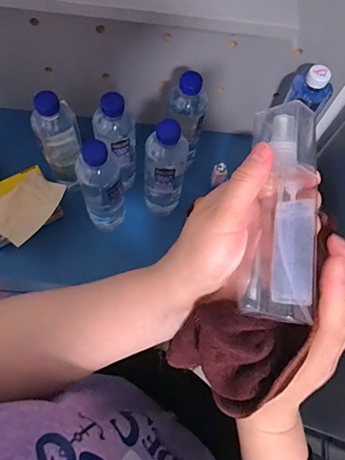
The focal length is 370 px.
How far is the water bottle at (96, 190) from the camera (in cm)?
56.2
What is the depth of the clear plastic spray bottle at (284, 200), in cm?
26.7
